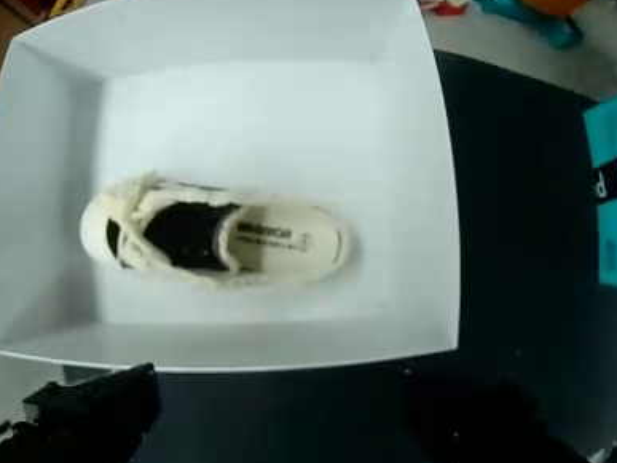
Identify whichever of point (530, 294) and the cream shoe seen at (222, 233) lies farther from the camera. Answer in JSON.
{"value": "point (530, 294)"}
Give me the depth of point (531, 283). Answer in centimeters. Answer in JSON.
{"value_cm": 37.5}
Can you tell how far point (459, 190) is from the camera (centimeters)? Answer in JSON.
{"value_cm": 36.9}
Need depth of point (385, 371) from the camera. Answer in centimeters. Answer in JSON.
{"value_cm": 34.7}
What's the range from the camera to point (40, 101) (centimeters)? Answer in JSON.
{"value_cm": 25.3}
Find the distance between point (271, 275) and the camera. Answer in centimeters. Answer in JSON.
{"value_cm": 31.0}
How far does the camera sit from point (241, 403) (centimeters)? Answer in JSON.
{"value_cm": 32.8}
